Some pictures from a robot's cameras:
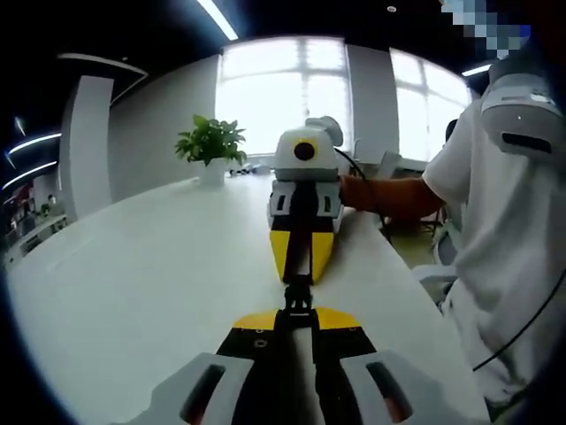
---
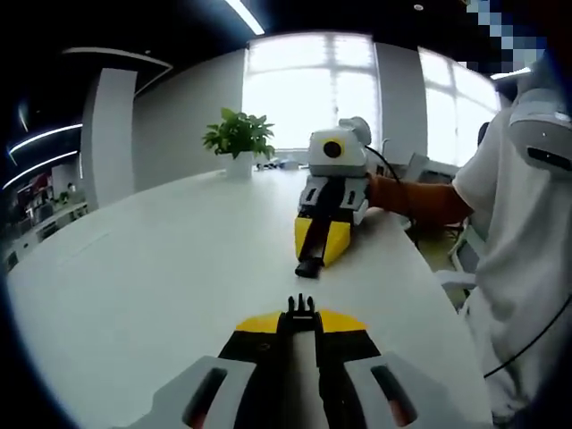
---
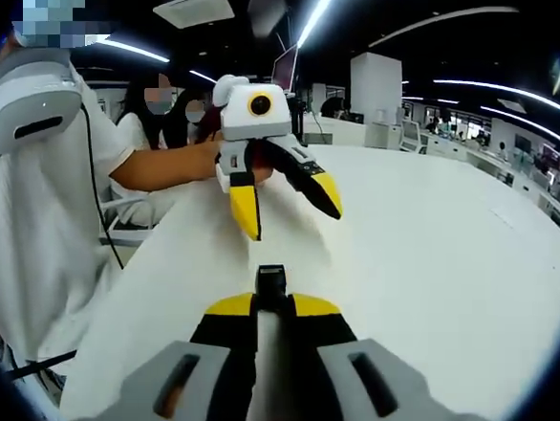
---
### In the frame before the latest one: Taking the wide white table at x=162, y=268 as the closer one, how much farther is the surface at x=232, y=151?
about 566 mm

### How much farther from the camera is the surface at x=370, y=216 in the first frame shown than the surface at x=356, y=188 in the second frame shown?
97 mm

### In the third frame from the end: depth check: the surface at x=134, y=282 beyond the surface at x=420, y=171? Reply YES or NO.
NO

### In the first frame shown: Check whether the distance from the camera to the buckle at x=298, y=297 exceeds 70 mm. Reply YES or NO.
YES

